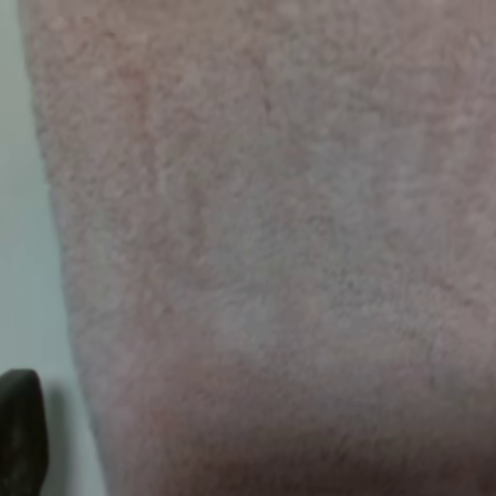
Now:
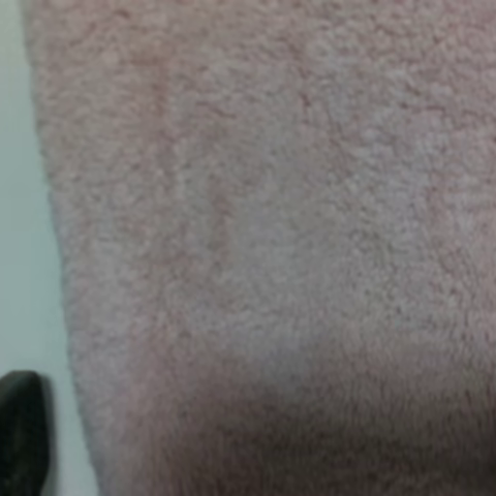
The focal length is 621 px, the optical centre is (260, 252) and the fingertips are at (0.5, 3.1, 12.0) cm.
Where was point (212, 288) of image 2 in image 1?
[191, 269]
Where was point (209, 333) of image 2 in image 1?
[189, 309]
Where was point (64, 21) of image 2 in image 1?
[60, 41]
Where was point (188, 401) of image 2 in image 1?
[173, 367]
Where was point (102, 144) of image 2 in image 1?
[93, 146]
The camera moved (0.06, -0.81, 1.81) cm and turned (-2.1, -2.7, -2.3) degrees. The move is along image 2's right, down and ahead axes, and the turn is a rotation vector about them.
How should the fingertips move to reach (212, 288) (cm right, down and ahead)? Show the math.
In image 1: (191, 269)
Lens distortion: small
Without the rotation = (191, 269) rotated by (2.1, 2.7, 2.3) degrees = (220, 244)
Parallax in y = 244 - 288 = -44 px
Pixels from centre = 244 - 252 = -8 px
Depth = (focal length * move down - pixels from centre * move ahead) / parallax = (621 * (-0.81) - (-8) * 1.81) / (-44) = (-503.01 - (-14.48)) / (-44) = -488.53 / (-44) = 11.1 cm
Right of the camera = (x - centre x) * depth / focal length = (212 - 260) * 11.1 / 621 = -0.9 cm
Down from the camera = (y - centre y) * depth / focal length = (288 - 252) * 11.1 / 621 = 0.6 cm
Offset = (right, down, depth) - fingertips = (-0.9, 0.6, 11.1) - (0.5, 3.1, 12.0) = (-1.4, -2.5, -0.9) cm
Would closing now pinch that exact spot? no
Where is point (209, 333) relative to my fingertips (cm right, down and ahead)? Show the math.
In image 1: (189, 309)
Lens distortion: small
Without the rotation = (189, 309) rotated by (2.1, 2.7, 2.3) degrees = (217, 284)
Parallax in y = 284 - 333 = -49 px
Pixels from centre = 284 - 252 = 32 px
Depth = (focal length * move down - pixels from centre * move ahead) / parallax = (621 * (-0.81) - 32 * 1.81) / (-49) = (-503.01 - 57.92) / (-49) = -560.93 / (-49) = 11.4 cm
Right of the camera = (x - centre x) * depth / focal length = (209 - 260) * 11.4 / 621 = -0.9 cm
Down from the camera = (y - centre y) * depth / focal length = (333 - 252) * 11.4 / 621 = 1.5 cm
Offset = (right, down, depth) - fingertips = (-0.9, 1.5, 11.4) - (0.5, 3.1, 12.0) = (-1.4, -1.6, -0.6) cm
Would closing now pinch that exact spot? maybe
